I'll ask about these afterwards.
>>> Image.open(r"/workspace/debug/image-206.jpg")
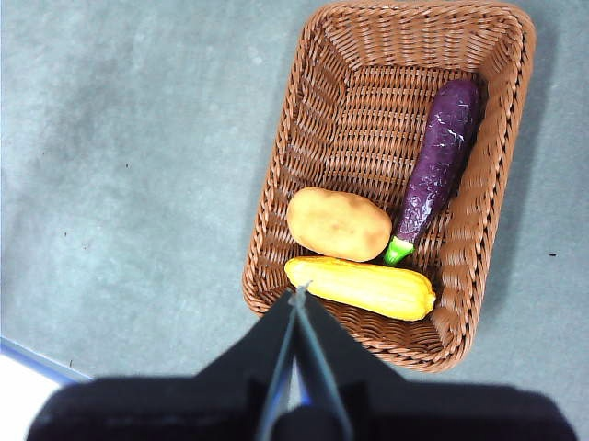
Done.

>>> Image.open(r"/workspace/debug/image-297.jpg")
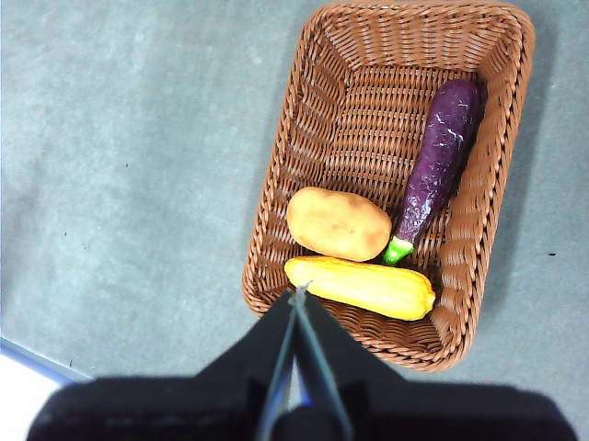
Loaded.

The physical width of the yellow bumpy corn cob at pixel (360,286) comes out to 1.5 in.
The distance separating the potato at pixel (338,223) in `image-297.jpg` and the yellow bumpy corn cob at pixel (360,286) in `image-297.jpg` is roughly 2.2 in.
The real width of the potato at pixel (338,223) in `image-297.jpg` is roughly 2.2 in.
